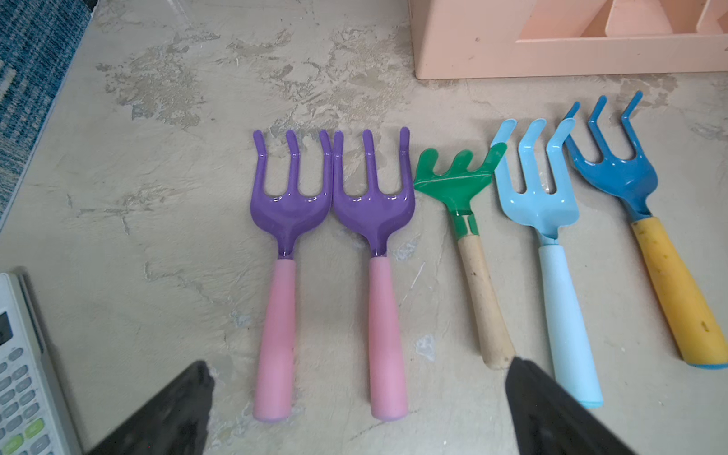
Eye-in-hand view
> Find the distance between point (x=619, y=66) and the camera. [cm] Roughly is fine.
29
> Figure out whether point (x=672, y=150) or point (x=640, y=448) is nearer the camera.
point (x=640, y=448)
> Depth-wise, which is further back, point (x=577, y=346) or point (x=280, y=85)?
point (x=280, y=85)
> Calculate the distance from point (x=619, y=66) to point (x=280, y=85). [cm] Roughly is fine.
34
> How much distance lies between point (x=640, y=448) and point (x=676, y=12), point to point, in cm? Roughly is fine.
35
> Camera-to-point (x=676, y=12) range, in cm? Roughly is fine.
27
